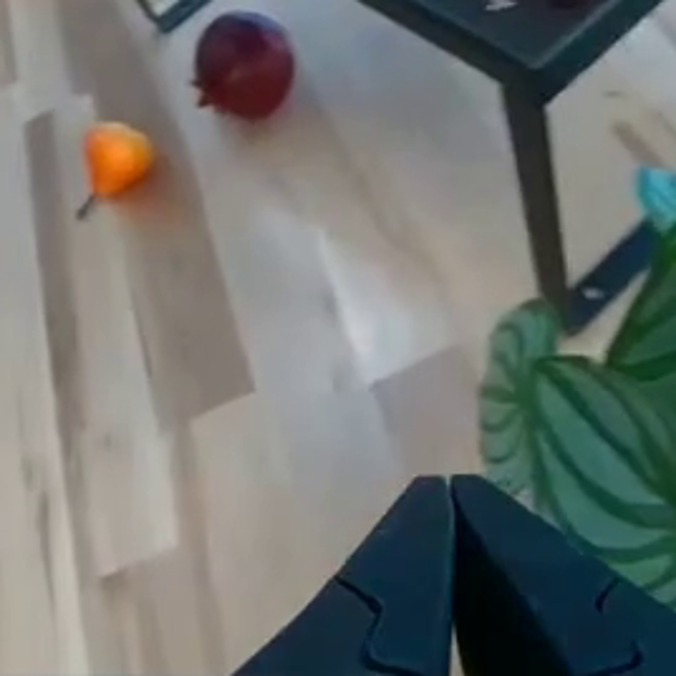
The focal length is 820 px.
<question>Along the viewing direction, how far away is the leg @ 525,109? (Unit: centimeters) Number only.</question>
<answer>20.4</answer>
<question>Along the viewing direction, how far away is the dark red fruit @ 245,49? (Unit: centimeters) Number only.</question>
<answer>38.2</answer>
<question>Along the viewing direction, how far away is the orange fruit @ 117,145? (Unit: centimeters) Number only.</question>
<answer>39.1</answer>
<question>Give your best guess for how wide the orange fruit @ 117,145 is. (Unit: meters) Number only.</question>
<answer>0.032</answer>
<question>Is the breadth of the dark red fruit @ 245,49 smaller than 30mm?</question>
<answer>No.</answer>
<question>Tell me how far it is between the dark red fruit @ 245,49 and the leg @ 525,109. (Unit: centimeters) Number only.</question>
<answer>22.0</answer>
